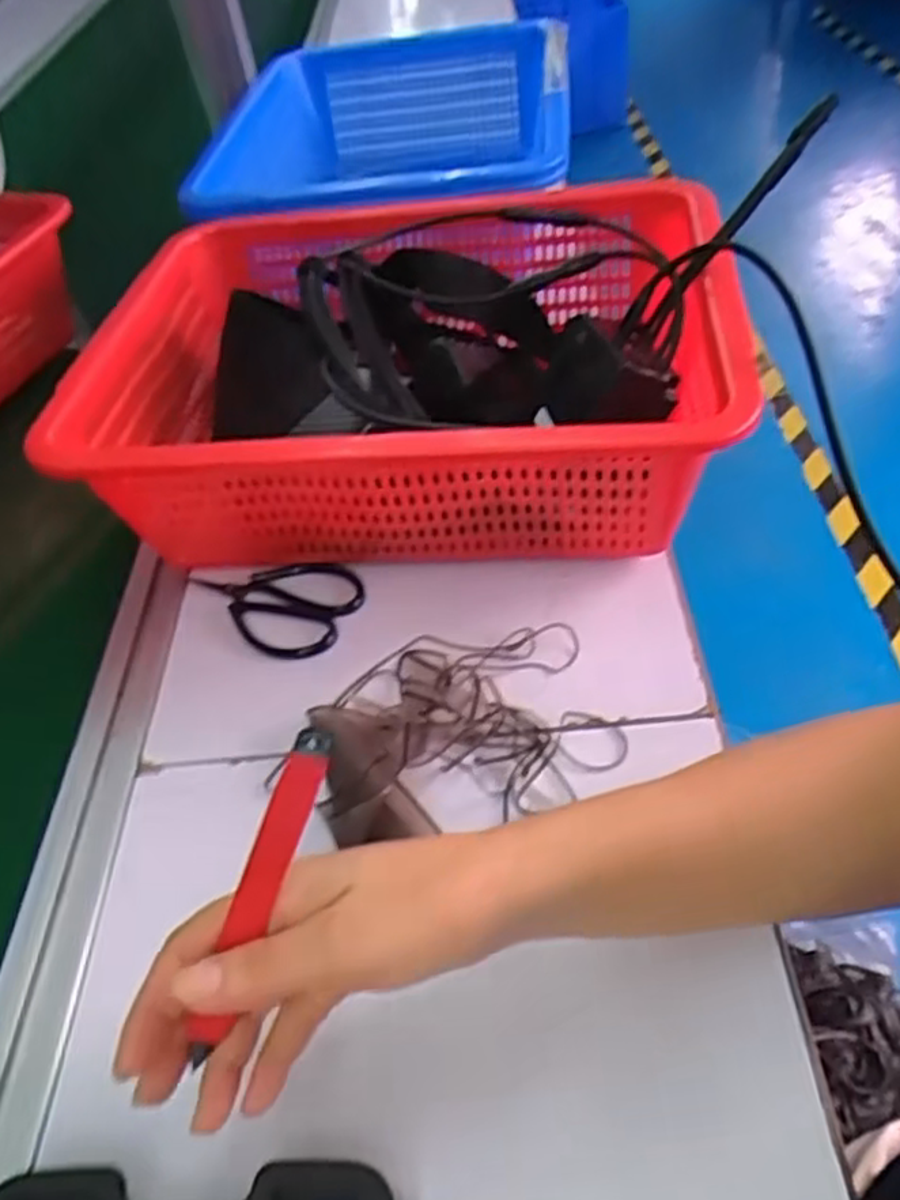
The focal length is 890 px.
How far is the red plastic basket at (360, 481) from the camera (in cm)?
57.8
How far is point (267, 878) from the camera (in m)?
0.29
